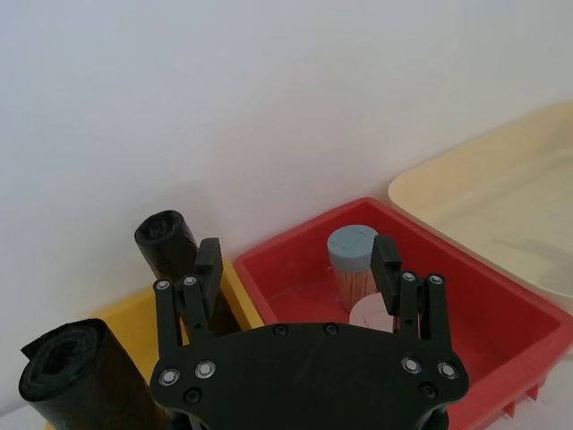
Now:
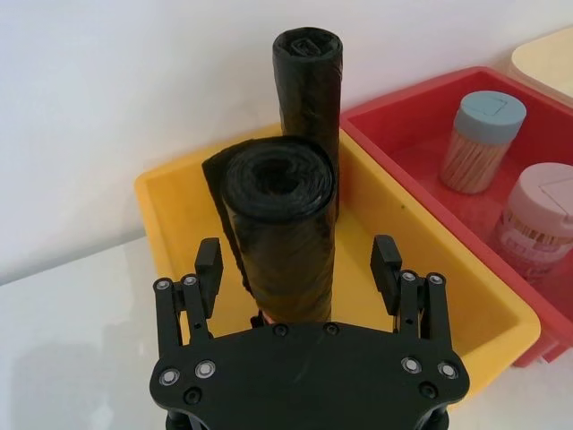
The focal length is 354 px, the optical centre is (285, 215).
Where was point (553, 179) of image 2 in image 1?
[378, 310]
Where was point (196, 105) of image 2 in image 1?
[108, 268]
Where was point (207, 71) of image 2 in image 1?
[111, 243]
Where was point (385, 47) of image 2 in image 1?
[268, 200]
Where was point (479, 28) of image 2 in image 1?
[355, 169]
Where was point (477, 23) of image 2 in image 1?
[352, 167]
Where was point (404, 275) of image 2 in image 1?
on the gripper
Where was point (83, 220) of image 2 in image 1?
hidden
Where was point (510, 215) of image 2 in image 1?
hidden
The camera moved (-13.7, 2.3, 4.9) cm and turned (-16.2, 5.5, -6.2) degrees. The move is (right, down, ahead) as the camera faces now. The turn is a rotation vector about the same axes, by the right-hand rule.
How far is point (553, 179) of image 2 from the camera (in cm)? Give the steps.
Match in image 1: (378, 310)
Lens distortion: small
Without the rotation = (378, 310) rotated by (16.2, -5.5, 6.2) degrees = (335, 214)
Parallax in x = 335 − 553 = -218 px
Pixels from centre = 335 − 285 = 50 px
Depth = (focal length × move right − pixels from centre × move ahead) / parallax = (354 × (-13.7) − 50 × 4.9) / (-218) = (-4849.8 − 245) / (-218) = -5094.8 / (-218) = 23.4 cm
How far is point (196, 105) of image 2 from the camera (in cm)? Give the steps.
Match in image 1: (108, 268)
Lens distortion: small
Without the rotation = (108, 268) rotated by (16.2, -5.5, 6.2) degrees = (63, 145)
Parallax in x = 63 − 196 = -133 px
Pixels from centre = 63 − 285 = -222 px
Depth = (focal length × move right − pixels from centre × move ahead) / parallax = (354 × (-13.7) − (-222) × 4.9) / (-133) = (-4849.8 − (-1087.8)) / (-133) = -3762 / (-133) = 28.3 cm
